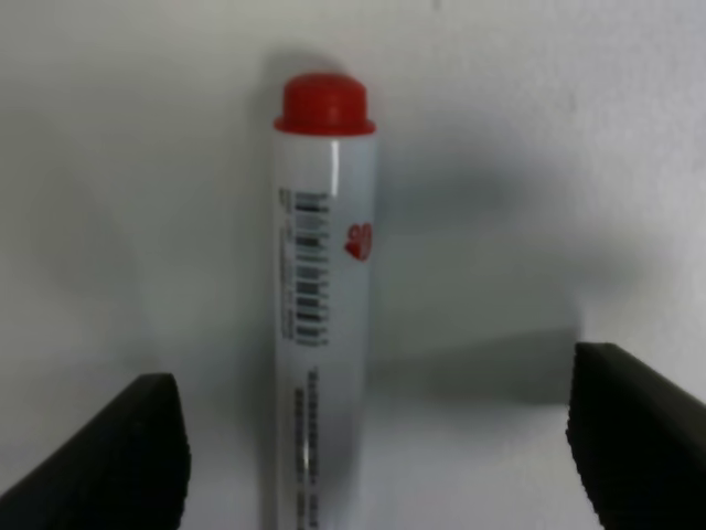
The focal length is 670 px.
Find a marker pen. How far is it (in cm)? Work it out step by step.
Position in the image: (324, 135)
Edges: (276, 301), (368, 302)
Size in the image = √((368 − 276)² + (302 − 301)²) = 92 px
Actual size ≈ 1.4 cm
Depth = focal length × actual size / size in the image = 670 × 1.4 / 92 = 10.2 cm
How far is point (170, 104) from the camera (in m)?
0.111
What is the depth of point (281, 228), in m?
0.101
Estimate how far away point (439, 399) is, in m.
0.126
